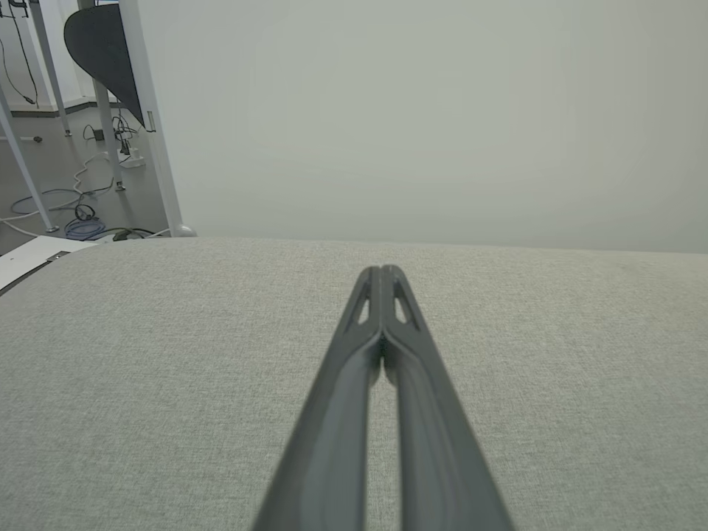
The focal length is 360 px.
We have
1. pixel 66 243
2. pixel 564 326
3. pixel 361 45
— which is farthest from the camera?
pixel 66 243

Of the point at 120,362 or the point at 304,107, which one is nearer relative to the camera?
the point at 120,362

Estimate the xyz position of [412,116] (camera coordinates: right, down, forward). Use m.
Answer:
(0.098, -0.249, 0.585)

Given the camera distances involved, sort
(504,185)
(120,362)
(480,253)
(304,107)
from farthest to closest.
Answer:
(504,185) → (304,107) → (480,253) → (120,362)

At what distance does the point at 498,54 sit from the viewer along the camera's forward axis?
1.732 feet

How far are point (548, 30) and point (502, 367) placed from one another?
52.1 cm

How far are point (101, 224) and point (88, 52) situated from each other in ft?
1.716

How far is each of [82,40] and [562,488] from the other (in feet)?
4.700

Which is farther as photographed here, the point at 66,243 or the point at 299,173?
the point at 66,243

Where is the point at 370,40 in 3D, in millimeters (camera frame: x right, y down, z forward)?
(25, -339, 525)

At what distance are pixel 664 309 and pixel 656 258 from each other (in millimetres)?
166

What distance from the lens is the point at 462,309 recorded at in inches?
13.07

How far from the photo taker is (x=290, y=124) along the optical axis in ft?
1.964

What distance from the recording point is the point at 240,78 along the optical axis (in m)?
0.560

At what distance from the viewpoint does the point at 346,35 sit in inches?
20.54

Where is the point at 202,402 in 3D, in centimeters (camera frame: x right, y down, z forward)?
(-10.2, 9.3, 24.8)

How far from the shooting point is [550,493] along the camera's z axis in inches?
7.97

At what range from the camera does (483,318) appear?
12.67 inches

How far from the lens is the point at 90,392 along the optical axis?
25.3 centimetres

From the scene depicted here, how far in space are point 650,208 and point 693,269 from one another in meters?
0.299

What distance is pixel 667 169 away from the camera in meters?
0.618

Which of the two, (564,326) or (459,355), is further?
(564,326)

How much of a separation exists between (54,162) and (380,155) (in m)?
1.873
